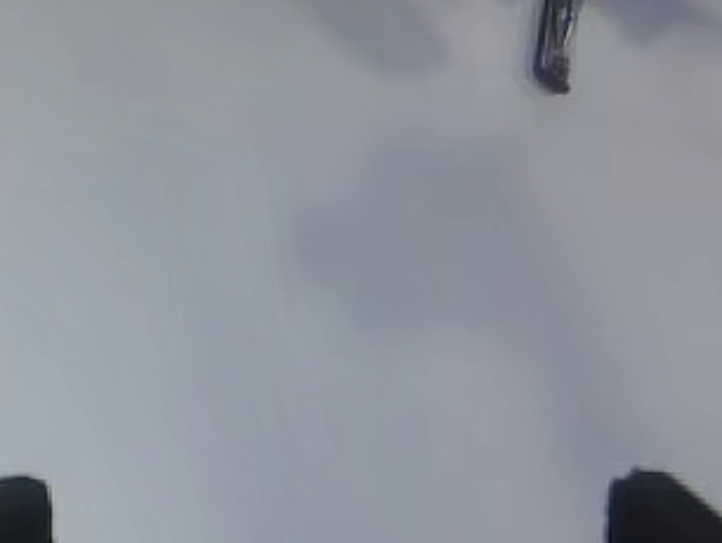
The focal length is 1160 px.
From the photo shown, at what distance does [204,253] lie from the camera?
37.1 cm

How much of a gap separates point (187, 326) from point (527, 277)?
4.45 inches

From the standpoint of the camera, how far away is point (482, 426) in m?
0.370

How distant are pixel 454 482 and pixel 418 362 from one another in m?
0.039

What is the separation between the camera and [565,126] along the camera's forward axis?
0.404 meters

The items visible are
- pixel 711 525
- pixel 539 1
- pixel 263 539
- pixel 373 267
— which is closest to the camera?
pixel 711 525

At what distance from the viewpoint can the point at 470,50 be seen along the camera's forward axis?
0.406 meters

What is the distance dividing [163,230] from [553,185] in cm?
13.2

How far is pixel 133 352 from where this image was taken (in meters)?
0.359

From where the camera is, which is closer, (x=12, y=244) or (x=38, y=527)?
(x=38, y=527)

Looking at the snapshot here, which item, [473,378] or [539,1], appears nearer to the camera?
[473,378]

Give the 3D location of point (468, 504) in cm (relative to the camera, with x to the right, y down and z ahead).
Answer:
(3.3, 7.2, 36.3)

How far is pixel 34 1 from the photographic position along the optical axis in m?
0.386

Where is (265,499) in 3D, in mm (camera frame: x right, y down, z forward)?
(-29, 69, 353)

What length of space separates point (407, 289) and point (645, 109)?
10.9 cm

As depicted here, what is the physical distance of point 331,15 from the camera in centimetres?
40.2

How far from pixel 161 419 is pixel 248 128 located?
0.331 feet

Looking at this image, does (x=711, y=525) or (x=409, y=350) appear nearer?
(x=711, y=525)

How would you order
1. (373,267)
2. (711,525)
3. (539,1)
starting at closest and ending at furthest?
(711,525), (373,267), (539,1)

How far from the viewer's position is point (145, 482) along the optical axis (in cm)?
34.9

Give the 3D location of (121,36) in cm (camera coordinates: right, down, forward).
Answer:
(-8.1, -7.9, 38.7)

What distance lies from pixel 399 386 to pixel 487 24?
13.4 centimetres

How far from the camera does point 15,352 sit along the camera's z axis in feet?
1.160
